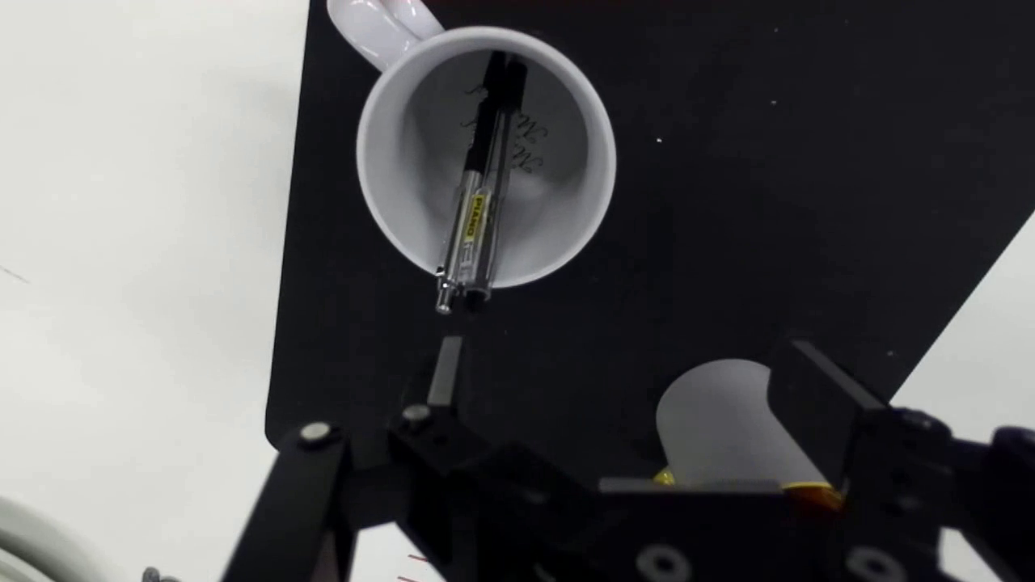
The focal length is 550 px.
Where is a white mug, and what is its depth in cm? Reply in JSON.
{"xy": [429, 59], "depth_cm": 18.2}
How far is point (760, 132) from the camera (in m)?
0.27
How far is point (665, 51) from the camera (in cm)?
25.9
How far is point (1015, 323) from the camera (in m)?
0.31
